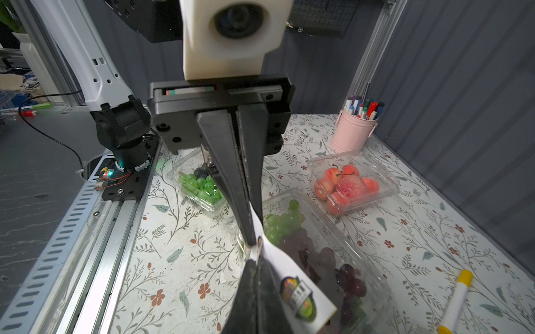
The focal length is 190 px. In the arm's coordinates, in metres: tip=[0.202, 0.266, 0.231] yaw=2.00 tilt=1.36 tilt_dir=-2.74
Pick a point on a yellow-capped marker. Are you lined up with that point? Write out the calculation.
Yellow-capped marker: at (461, 287)
Where the gripper would land if lowered vertically: (260, 270)
Offset right in the picture ≈ 0.365 m
Offset up in the picture ≈ 0.084 m, ignoring height (the point only appears below the landing spot because of the viewpoint)
Picture right, in the arm's axes = (cos(yaw), sin(yaw)) = (cos(2.00), sin(2.00)) = (-0.416, 0.909)
Picture up, in the arm's axes = (-sin(yaw), cos(yaw)) = (-0.909, -0.416)
Move = offset right · picture right + offset up · picture up = 0.365 · (-0.416, 0.909) + 0.084 · (-0.909, -0.416) = (-0.228, 0.297) m
Goal = tip + move = (0.202, 0.266) + (-0.228, 0.297) = (-0.026, 0.563) m
Length of the move = √((-0.228)² + 0.297²) = 0.374 m
Lined up (within 0.02 m)? 0.374 ≥ 0.02, so no
